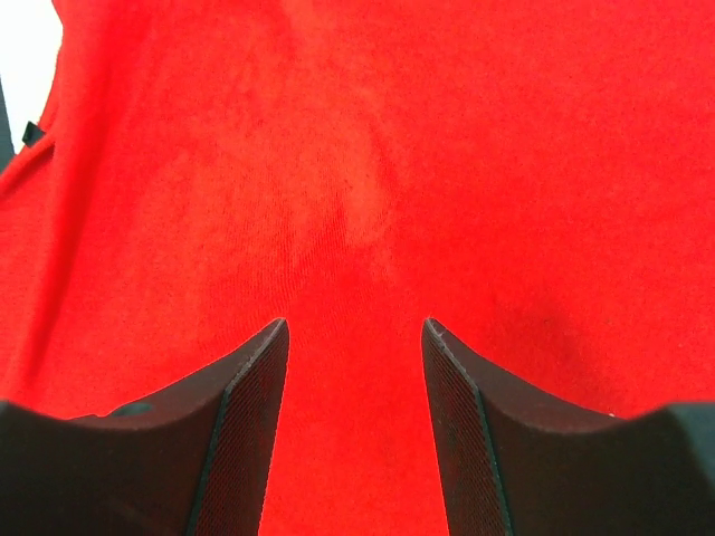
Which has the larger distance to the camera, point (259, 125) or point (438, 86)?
point (259, 125)
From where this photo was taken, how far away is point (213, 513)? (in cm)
7.5
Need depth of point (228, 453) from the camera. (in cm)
8.2
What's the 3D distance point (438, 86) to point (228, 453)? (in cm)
20.5
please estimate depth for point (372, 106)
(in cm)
23.8
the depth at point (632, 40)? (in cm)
19.5
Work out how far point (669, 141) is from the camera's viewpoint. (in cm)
18.8
